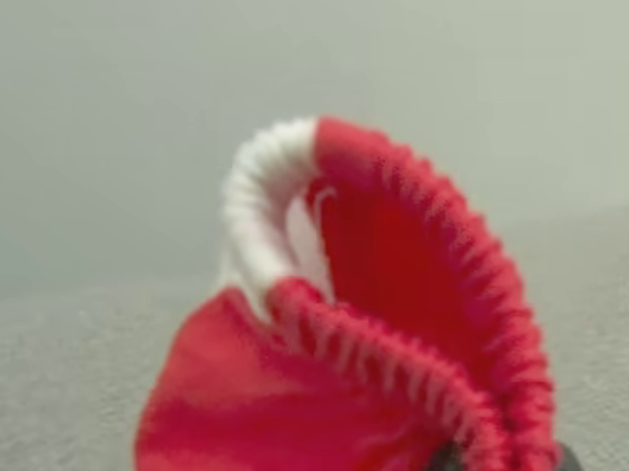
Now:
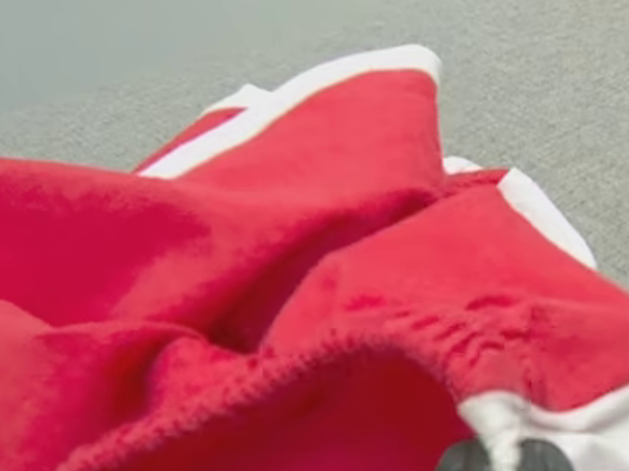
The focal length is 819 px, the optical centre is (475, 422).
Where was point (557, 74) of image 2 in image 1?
out of view
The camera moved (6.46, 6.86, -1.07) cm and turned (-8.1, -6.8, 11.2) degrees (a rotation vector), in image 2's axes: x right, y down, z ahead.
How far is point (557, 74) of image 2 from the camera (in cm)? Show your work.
Match in image 1: out of view, so can't triangulate
Depth ≈ 32.4 cm
